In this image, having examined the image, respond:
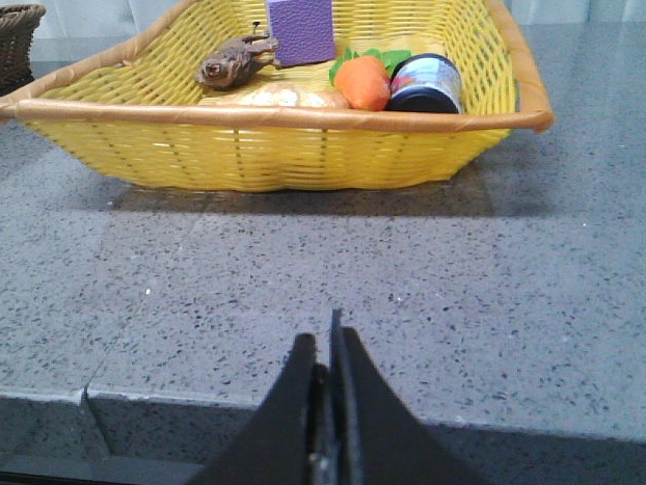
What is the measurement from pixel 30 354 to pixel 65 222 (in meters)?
0.109

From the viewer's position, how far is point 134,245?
273 millimetres

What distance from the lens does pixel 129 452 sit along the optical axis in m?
0.203

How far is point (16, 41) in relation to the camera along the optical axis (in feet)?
1.707

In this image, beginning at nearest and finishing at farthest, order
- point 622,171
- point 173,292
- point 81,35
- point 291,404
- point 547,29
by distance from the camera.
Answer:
point 291,404 < point 173,292 < point 622,171 < point 547,29 < point 81,35

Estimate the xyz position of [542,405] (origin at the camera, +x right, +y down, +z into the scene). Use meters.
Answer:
(0.075, 0.055, 0.178)

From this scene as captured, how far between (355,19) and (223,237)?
38.4 cm

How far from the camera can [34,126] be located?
27.5 cm

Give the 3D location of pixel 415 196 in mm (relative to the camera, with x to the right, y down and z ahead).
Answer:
(55, -27, 301)

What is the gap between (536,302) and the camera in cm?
22.0

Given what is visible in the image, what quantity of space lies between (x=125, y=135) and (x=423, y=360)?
0.626 feet

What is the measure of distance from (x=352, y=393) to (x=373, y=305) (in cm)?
13.9

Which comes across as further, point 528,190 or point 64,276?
point 528,190

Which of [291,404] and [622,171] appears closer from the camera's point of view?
[291,404]

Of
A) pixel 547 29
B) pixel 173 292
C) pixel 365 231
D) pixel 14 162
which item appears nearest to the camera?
pixel 173 292

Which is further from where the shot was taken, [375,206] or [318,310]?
[375,206]

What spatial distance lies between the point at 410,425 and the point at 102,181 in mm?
316

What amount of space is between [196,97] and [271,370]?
1.058 ft

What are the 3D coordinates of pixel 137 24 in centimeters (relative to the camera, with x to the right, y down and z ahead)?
(-26.6, -31.3, 73.0)

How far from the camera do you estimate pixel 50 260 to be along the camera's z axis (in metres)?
0.266

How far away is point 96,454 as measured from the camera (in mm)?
204

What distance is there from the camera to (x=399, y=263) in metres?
0.248

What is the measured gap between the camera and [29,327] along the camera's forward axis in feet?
0.734
